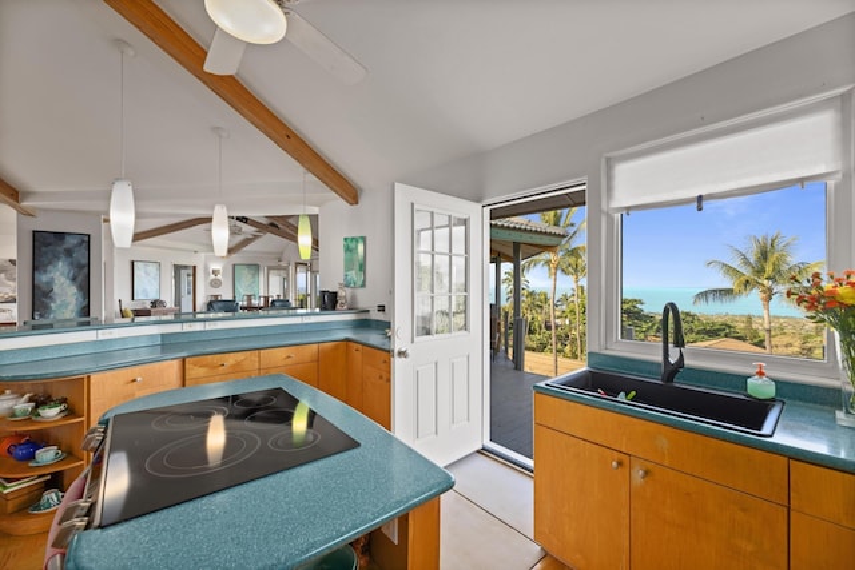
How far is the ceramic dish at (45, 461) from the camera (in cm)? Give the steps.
Endpoints: (30, 465), (65, 453)
Real size ≈ 19.6 cm
Size in the image = sqrt((65 - 30)^2 + (465 - 453)^2) = 37 px
Focal length ≈ 360 px
Depth = focal length * real size / size in the image = 360 * 19.6 / 37 = 190.7 cm
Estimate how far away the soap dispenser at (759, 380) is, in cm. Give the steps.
Endpoints: (761, 362), (761, 400)
Real size ≈ 15.6 cm
Size in the image = 400 - 362 = 38 px
Depth = focal length * real size / size in the image = 360 * 15.6 / 38 = 147.8 cm
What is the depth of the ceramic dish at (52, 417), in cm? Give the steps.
Endpoints: (31, 419), (69, 413)
Real size ≈ 20.7 cm
Size in the image = sqrt((69 - 31)^2 + (419 - 413)^2) = 38 px
Depth = focal length * real size / size in the image = 360 * 20.7 / 38 = 196.1 cm
